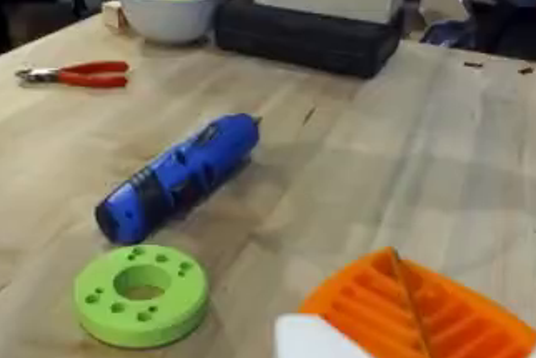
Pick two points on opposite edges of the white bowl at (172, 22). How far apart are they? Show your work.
Real size ~ 12.6 cm
Edge pixels: (124, 7), (217, 7)
Size in pixels = 217 - 124 = 93 px
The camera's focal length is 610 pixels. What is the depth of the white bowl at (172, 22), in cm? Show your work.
Depth = focal length * real size / size in pixels = 610 * 12.6 / 93 = 82.6 cm
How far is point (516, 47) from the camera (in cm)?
138.5
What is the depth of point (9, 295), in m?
0.42
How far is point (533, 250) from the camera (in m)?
0.50
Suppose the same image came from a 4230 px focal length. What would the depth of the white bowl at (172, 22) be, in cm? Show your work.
Depth = focal length * real size / size in pixels = 4230 * 12.6 / 93 = 573.1 cm
